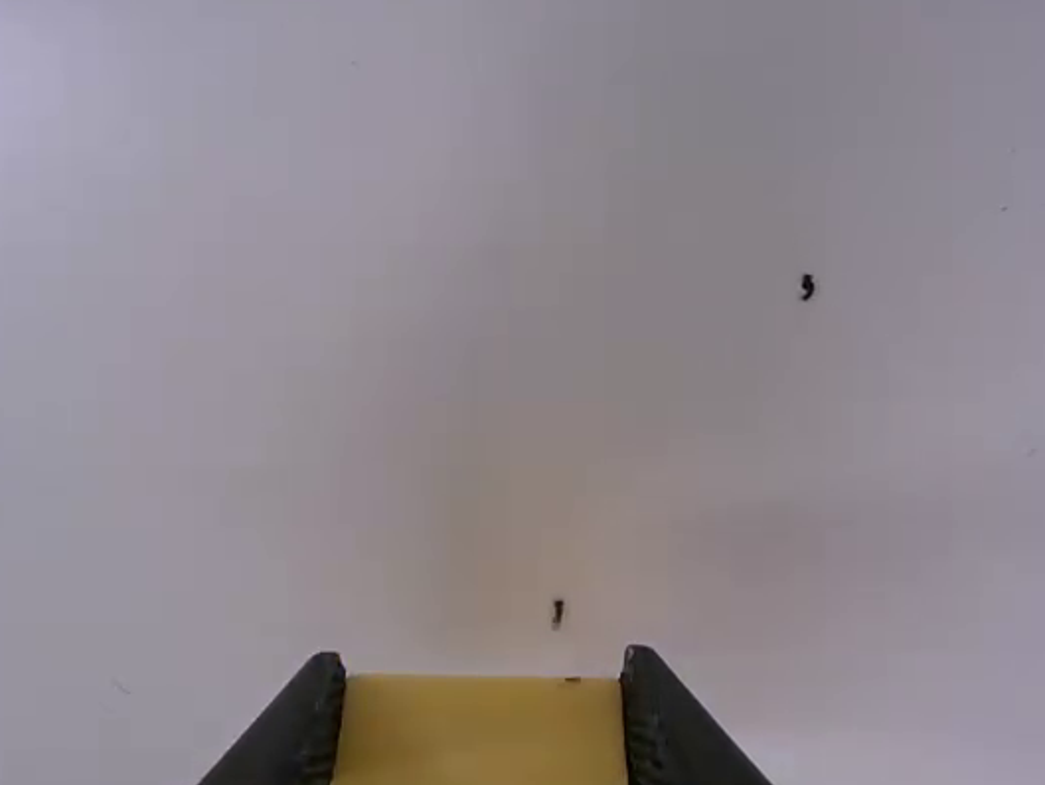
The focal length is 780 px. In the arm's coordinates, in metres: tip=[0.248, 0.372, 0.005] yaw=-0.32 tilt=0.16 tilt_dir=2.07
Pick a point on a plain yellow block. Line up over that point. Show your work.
Plain yellow block: at (479, 768)
Spot straight below the gripper: (486, 694)
Offset right in the image: about 0.001 m
Offset up in the image: about 0.003 m
Image right, in the arm's axes = (cos(yaw), sin(yaw)) = (cos(-0.32), sin(-0.32)) = (0.949, -0.315)
Image up, in the arm's axes = (-sin(yaw), cos(yaw)) = (0.315, 0.949)
Move = offset right * image right + offset up * image up = 0.001 * (0.949, -0.315) + 0.003 * (0.315, 0.949) = (0.002, 0.003) m
Goal = tip + move = (0.248, 0.372) + (0.002, 0.003) = (0.250, 0.375) m
Distance to move = sqrt(0.002^2 + 0.003^2) = 0.004 m
Lined up to begin with (within 0.02 m)? 0.004 < 0.02, so yes
